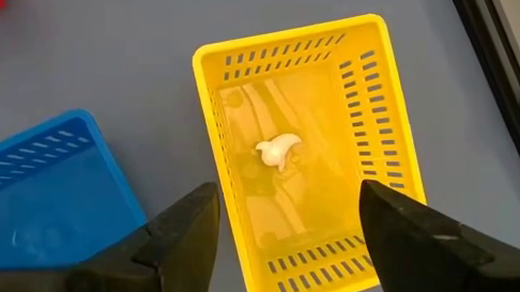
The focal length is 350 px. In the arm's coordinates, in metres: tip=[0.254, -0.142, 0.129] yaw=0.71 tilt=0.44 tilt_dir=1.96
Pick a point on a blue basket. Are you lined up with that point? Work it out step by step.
Blue basket: pixel (30, 204)
Spot straight below the gripper: (243, 181)
Gap right in the image ≈ -0.136 m
Gap up in the image ≈ -0.015 m
Image right, in the arm's axes = (cos(yaw), sin(yaw)) = (cos(0.71), sin(0.71)) = (0.758, 0.652)
Image up, in the arm's axes = (-sin(yaw), cos(yaw)) = (-0.652, 0.758)
Move = gap right · image right + gap up · image up = -0.136 · (0.758, 0.652) + (-0.015) · (-0.652, 0.758) = (-0.093, -0.100) m
Target = tip + move = (0.254, -0.142) + (-0.093, -0.100) = (0.161, -0.242) m
Distance to move = √((-0.093)² + (-0.100)²) = 0.137 m
Lined up (within 0.02 m)? 0.137 ≥ 0.02, so no
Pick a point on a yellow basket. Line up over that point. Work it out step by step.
Yellow basket: pixel (304, 81)
Spot straight below the gripper: (243, 181)
Gap right in the image ≈ 0.044 m
Gap up in the image ≈ 0.071 m
Image right, in the arm's axes = (cos(yaw), sin(yaw)) = (cos(0.71), sin(0.71)) = (0.758, 0.652)
Image up, in the arm's axes = (-sin(yaw), cos(yaw)) = (-0.652, 0.758)
Move = gap right · image right + gap up · image up = 0.044 · (0.758, 0.652) + 0.071 · (-0.652, 0.758) = (-0.013, 0.083) m
Target = tip + move = (0.254, -0.142) + (-0.013, 0.083) = (0.241, -0.059) m
Distance to move = √((-0.013)² + 0.083²) = 0.084 m
Lined up before moving (within 0.02 m)? 0.084 ≥ 0.02, so no
